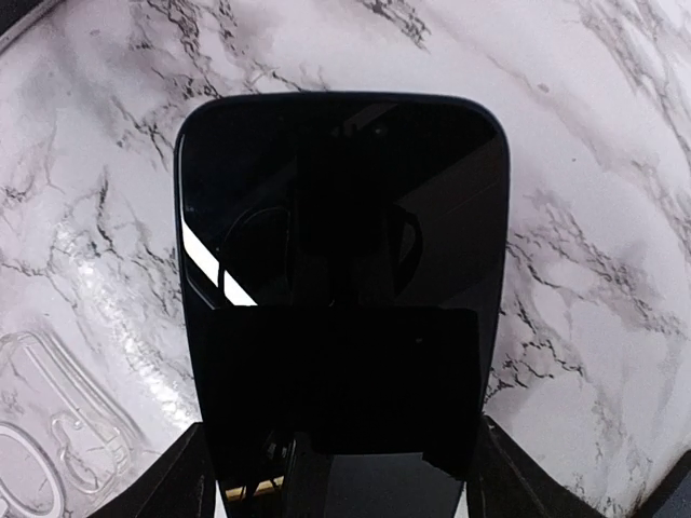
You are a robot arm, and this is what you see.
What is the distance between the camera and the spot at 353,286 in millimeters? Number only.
84
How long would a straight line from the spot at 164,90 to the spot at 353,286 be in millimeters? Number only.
107
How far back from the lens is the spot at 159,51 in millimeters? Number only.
123
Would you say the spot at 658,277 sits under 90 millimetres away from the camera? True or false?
false
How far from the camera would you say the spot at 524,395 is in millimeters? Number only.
129
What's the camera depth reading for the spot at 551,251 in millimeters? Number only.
131
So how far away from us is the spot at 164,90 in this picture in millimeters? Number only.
123
